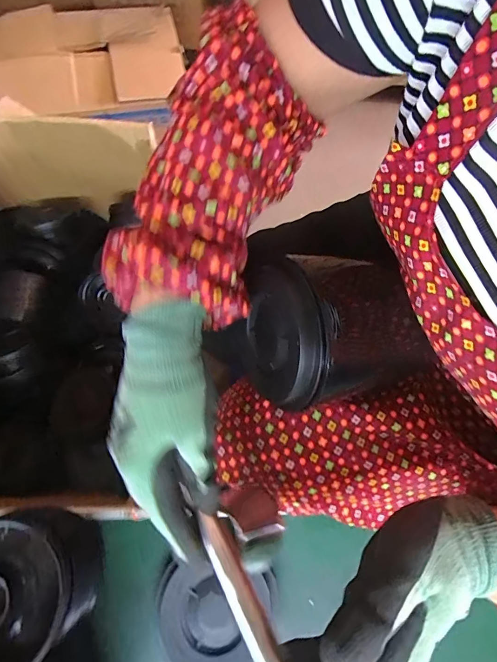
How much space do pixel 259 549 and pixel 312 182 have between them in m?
0.374

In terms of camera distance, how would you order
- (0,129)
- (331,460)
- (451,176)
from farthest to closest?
(0,129) > (331,460) > (451,176)

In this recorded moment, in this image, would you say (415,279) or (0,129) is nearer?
(415,279)

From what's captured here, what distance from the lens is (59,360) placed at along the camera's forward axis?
27.70 inches

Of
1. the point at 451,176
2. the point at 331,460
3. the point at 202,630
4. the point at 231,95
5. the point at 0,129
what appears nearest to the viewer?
the point at 451,176

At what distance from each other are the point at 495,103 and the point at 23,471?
0.794 metres

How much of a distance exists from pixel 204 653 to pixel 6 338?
0.572 metres

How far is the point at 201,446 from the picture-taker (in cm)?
24.5

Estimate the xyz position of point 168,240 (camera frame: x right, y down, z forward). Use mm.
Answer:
(-51, -60, 230)

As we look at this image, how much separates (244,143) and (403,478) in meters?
0.318

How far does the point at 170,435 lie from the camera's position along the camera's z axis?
23.5cm

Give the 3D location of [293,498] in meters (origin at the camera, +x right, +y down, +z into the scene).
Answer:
(0.043, 0.155, 0.344)

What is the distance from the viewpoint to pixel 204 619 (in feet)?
1.258

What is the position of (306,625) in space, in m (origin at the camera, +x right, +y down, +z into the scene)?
(0.062, 0.302, 0.386)

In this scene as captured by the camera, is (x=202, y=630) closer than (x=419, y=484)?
No

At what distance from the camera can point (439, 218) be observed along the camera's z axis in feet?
0.706

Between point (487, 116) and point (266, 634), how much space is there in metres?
0.334

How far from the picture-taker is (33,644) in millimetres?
334

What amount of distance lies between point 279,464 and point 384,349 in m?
0.137

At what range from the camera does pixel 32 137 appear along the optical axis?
68.8cm

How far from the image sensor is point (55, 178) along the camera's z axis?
2.694 feet

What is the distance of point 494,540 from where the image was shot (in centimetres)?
21.7

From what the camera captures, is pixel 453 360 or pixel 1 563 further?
pixel 1 563
